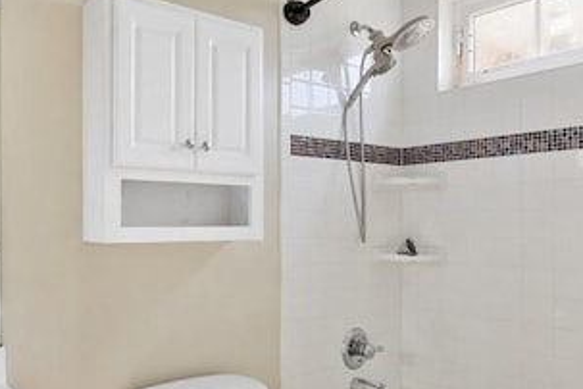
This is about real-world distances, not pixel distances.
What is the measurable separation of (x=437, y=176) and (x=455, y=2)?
779mm

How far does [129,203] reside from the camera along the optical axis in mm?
1793

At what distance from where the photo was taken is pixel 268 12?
7.34 ft

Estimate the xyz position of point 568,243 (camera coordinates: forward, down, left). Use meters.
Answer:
(2.31, 0.18, -0.97)

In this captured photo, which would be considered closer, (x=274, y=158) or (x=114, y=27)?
(x=114, y=27)

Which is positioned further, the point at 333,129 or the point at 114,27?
the point at 333,129

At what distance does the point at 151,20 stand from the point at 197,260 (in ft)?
2.65

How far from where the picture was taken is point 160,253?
6.13 feet

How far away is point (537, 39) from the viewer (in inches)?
100

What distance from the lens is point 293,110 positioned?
2.31 m

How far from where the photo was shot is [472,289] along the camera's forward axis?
8.36 feet

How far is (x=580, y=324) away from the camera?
228 centimetres

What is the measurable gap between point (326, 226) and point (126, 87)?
1.11m

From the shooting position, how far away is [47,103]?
1.60 meters

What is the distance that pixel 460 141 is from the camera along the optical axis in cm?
262

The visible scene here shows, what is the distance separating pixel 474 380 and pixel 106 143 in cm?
181

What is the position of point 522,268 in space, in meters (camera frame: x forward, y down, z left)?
(2.41, 0.28, -0.85)

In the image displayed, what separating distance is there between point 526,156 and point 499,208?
22 centimetres

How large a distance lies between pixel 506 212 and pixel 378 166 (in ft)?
1.78

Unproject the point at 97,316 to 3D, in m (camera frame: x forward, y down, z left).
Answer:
(1.69, 0.37, 0.60)

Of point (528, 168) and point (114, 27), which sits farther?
point (528, 168)

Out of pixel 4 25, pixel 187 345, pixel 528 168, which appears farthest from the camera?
pixel 528 168

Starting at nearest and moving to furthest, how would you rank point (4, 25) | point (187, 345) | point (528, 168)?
point (4, 25), point (187, 345), point (528, 168)
